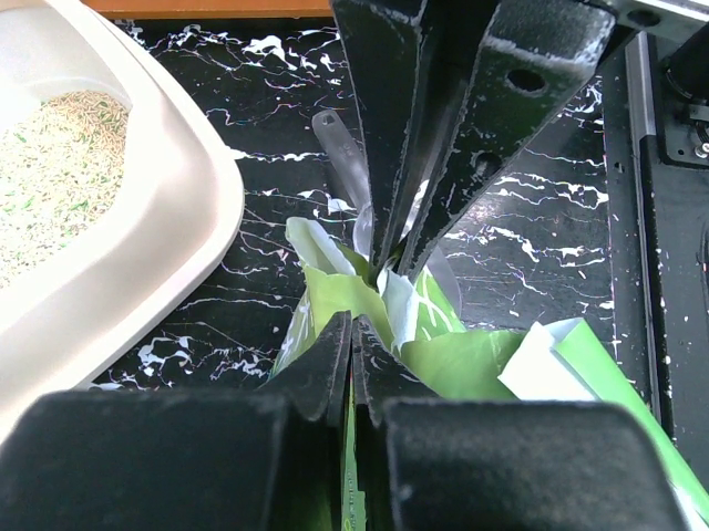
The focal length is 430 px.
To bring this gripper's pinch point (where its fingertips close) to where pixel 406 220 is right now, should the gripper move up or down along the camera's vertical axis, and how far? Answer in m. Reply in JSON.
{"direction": "up", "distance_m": 0.037}

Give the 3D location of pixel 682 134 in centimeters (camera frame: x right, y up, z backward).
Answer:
(32.3, 13.4, -42.2)

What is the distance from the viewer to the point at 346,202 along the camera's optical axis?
390 mm

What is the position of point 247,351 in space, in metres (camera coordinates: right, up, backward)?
(-0.087, -0.066, -0.348)

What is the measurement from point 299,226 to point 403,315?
0.179 ft

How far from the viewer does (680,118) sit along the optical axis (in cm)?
42.7

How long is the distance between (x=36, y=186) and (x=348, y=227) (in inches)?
10.56

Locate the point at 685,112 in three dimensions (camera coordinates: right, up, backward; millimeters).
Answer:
(330, 158, -428)

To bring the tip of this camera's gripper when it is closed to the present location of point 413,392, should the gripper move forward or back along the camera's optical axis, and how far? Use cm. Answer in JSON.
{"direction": "back", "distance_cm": 6.5}

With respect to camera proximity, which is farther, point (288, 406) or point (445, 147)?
point (445, 147)

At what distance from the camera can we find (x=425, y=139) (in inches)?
5.18

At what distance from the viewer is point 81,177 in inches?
14.57

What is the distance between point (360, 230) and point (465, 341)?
255 millimetres

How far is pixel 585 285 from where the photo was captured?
0.382 metres

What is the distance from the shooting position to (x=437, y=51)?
0.351ft

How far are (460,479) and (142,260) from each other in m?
0.254

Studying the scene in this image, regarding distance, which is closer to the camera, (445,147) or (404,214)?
(445,147)

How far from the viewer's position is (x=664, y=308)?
0.379 meters

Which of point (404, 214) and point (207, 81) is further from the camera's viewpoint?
point (207, 81)

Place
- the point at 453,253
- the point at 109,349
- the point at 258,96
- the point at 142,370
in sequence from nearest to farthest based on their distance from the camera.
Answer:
the point at 109,349 → the point at 142,370 → the point at 453,253 → the point at 258,96

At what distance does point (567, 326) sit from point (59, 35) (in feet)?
1.419

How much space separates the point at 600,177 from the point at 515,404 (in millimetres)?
451

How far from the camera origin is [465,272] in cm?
37.8

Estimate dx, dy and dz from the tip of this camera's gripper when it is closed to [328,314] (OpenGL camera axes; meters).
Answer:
(-0.008, 0.003, -0.003)

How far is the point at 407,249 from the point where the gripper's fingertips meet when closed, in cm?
3.6

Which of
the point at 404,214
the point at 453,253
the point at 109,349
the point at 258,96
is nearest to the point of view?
the point at 404,214

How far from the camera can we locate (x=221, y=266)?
36.6cm
